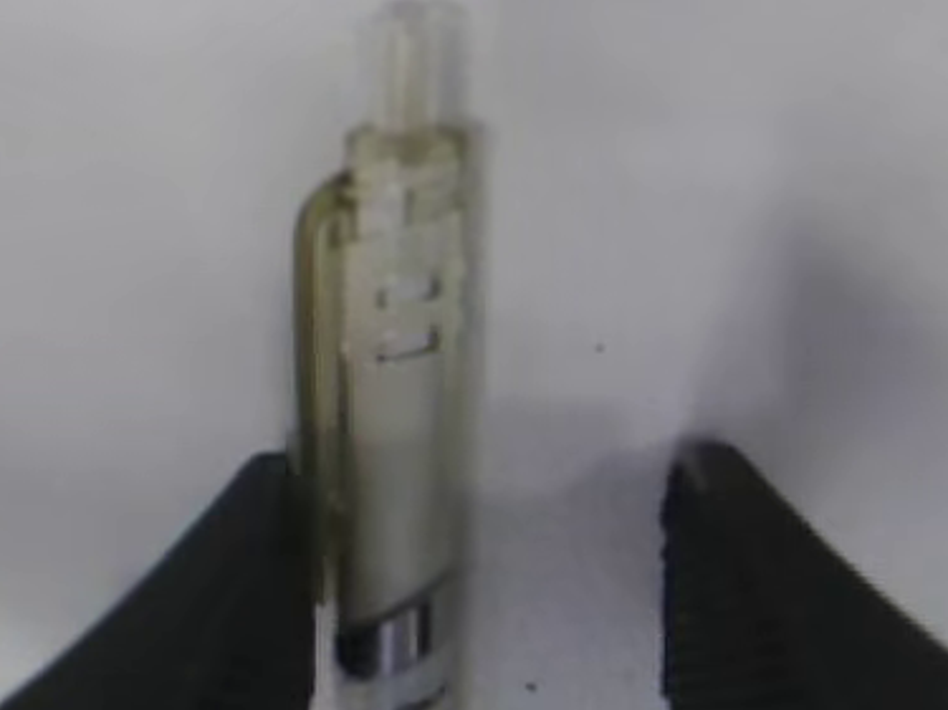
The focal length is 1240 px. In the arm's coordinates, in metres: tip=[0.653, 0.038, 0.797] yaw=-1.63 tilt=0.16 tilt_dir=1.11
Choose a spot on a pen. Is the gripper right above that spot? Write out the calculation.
Pen: at (395, 501)
Where the gripper would land: (481, 484)
Offset right in the image: about -0.006 m
Offset up in the image: about 0.003 m
Image right, in the arm's axes = (cos(yaw), sin(yaw)) = (cos(-1.63), sin(-1.63)) = (-0.059, -0.998)
Image up, in the arm's axes = (-sin(yaw), cos(yaw)) = (0.998, -0.059)
Move = offset right * image right + offset up * image up = -0.006 * (-0.059, -0.998) + 0.003 * (0.998, -0.059) = (0.003, 0.006) m
Goal = tip + move = (0.653, 0.038) + (0.003, 0.006) = (0.656, 0.044) m
Distance to move = sqrt(0.003^2 + 0.006^2) = 0.007 m
Lined up (within 0.02 m)? 0.007 < 0.02, so yes
